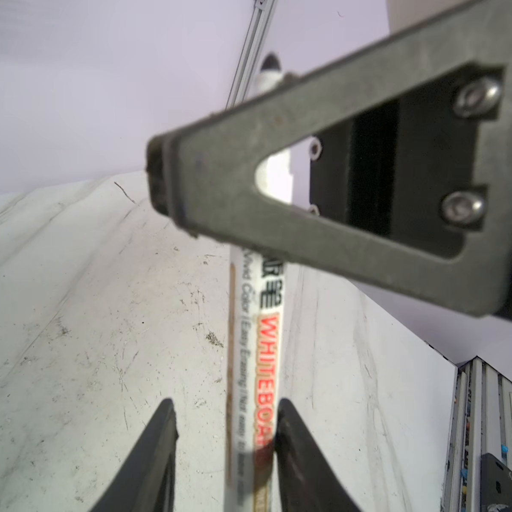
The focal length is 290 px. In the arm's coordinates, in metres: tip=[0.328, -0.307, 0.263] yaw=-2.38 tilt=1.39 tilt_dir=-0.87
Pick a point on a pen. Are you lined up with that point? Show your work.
Pen: pixel (263, 354)
Going straight down, the gripper lands at: (226, 418)
Error right in the image ≈ -0.003 m
Error up in the image ≈ -0.004 m
Image right, in the arm's axes = (cos(yaw), sin(yaw)) = (cos(-2.38), sin(-2.38)) = (-0.724, -0.690)
Image up, in the arm's axes = (-sin(yaw), cos(yaw)) = (0.690, -0.724)
Move = error right × image right + error up × image up = -0.003 × (-0.724, -0.690) + (-0.004) × (0.690, -0.724) = (-0.001, 0.005) m
Goal = tip + move = (0.328, -0.307) + (-0.001, 0.005) = (0.327, -0.302) m
Length of the move = √((-0.001)² + 0.005²) = 0.005 m
Lined up (within 0.02 m)? 0.005 < 0.02, so yes
